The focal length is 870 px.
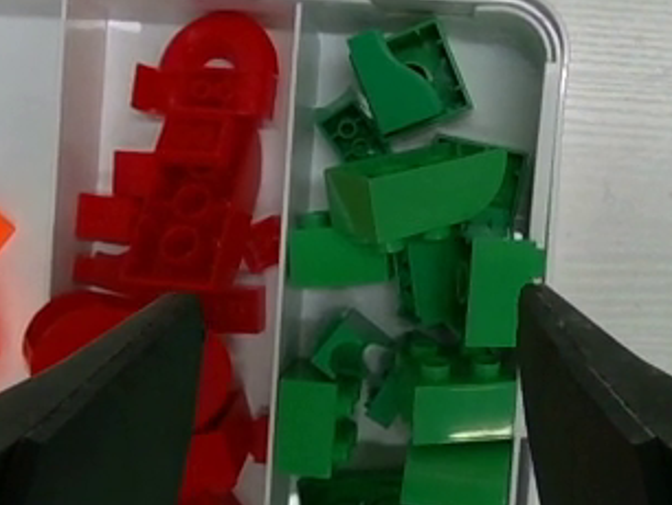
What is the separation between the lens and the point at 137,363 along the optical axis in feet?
0.38

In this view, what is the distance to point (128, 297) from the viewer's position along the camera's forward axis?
29.0 centimetres

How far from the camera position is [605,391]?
95 mm

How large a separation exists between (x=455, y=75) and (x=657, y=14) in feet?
0.27

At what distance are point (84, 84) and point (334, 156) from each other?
92 millimetres

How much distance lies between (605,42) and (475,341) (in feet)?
0.41

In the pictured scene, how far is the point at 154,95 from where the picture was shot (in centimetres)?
29.6

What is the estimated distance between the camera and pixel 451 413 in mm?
264

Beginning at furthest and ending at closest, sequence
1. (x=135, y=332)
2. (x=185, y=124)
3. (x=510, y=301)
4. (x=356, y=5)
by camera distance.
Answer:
(x=185, y=124) → (x=356, y=5) → (x=510, y=301) → (x=135, y=332)

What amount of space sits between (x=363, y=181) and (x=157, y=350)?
129mm

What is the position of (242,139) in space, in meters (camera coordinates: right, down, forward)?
(-0.031, -0.038, 0.293)

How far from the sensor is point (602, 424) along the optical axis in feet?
0.29

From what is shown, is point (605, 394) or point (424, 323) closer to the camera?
point (605, 394)

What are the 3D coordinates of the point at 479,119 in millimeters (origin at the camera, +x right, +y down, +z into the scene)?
(50, -46, 297)

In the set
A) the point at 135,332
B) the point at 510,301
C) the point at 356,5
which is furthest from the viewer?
the point at 356,5

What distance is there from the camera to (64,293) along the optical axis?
1.007ft

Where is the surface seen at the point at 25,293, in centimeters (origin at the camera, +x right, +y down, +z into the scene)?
(-11.5, 1.5, 33.1)

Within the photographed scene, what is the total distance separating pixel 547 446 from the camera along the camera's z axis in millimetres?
121

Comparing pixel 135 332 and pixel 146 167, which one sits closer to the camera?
pixel 135 332

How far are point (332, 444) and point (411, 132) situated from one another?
4.10 inches

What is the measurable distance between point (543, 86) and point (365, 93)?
55mm

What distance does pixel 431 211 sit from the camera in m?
0.25
